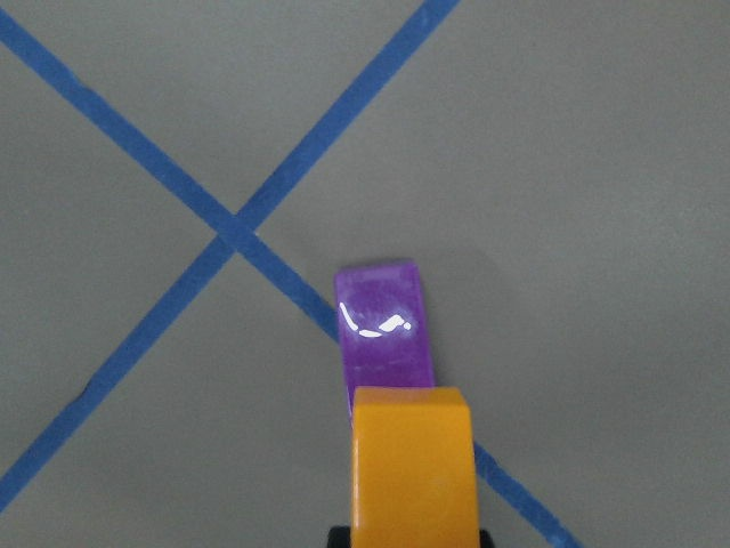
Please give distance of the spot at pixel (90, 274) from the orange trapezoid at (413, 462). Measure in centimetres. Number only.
15.6
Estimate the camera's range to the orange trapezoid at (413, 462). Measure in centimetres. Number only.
13.5
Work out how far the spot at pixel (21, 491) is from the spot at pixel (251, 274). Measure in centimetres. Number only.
14.1
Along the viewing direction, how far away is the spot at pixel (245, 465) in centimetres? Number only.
22.2
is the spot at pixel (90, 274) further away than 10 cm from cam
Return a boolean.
true
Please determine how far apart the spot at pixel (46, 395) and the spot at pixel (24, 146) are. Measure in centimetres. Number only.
10.3
